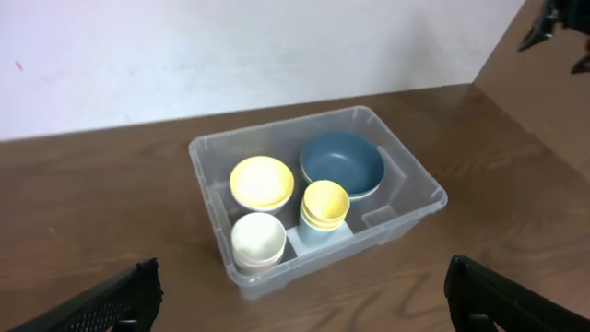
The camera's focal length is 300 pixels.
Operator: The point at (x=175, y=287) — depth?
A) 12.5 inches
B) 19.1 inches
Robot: B
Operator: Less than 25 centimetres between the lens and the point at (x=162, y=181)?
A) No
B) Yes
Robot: A
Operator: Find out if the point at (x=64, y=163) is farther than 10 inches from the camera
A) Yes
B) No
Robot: A
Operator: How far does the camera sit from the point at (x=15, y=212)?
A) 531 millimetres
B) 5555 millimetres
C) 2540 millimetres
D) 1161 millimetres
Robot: A
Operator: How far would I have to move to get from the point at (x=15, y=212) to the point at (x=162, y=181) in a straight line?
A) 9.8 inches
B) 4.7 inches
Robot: A
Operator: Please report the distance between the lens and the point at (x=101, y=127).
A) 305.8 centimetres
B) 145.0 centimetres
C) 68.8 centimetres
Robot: C
